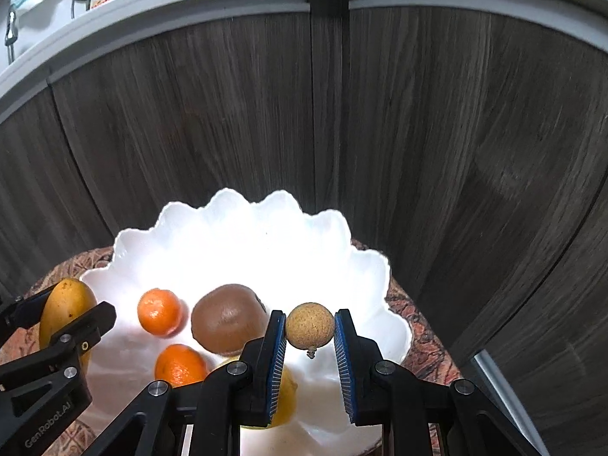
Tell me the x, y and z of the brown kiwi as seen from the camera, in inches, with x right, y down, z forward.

(-2.3, 2.1, 7.1)

